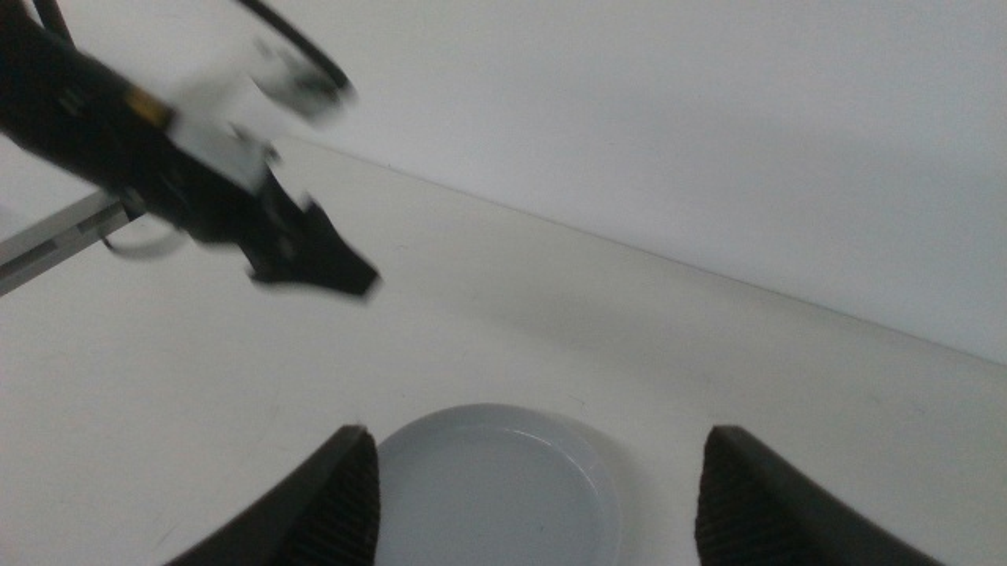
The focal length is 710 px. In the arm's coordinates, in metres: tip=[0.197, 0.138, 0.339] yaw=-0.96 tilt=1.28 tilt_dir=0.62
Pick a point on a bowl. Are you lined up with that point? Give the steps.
Bowl: at (502, 488)
Going straight down, the gripper lands: below the image
Offset right in the image ≈ -0.024 m
Offset up in the image ≈ 0.244 m
Image right, in the arm's axes = (cos(yaw), sin(yaw)) = (cos(-0.96), sin(-0.96)) = (0.574, -0.819)
Image up, in the arm's axes = (-sin(yaw), cos(yaw)) = (0.819, 0.574)
Move = offset right × image right + offset up × image up = -0.024 × (0.574, -0.819) + 0.244 × (0.819, 0.574) = (0.186, 0.160) m
Goal = tip + move = (0.197, 0.138) + (0.186, 0.160) = (0.383, 0.298) m
Distance to move = √(0.186² + 0.160²) = 0.245 m
Lined up (within 0.02 m)? 0.245 ≥ 0.02, so no
